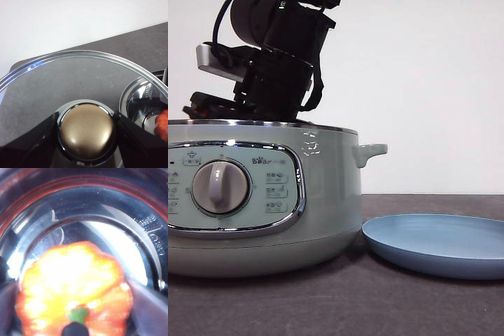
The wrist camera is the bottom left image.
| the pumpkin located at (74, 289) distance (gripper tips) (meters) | 0.03 |
